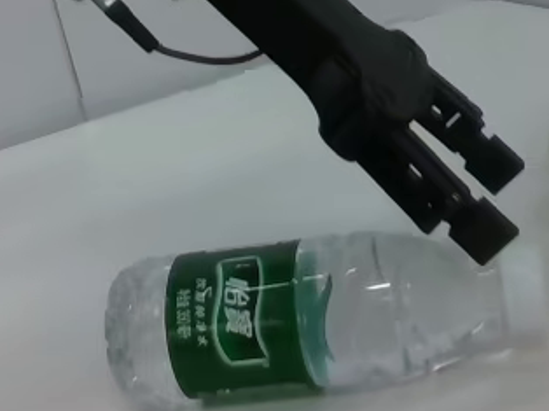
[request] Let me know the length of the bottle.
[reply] approx. 0.172 metres
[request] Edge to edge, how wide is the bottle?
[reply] approx. 0.058 metres
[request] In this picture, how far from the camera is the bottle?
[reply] approx. 0.409 metres
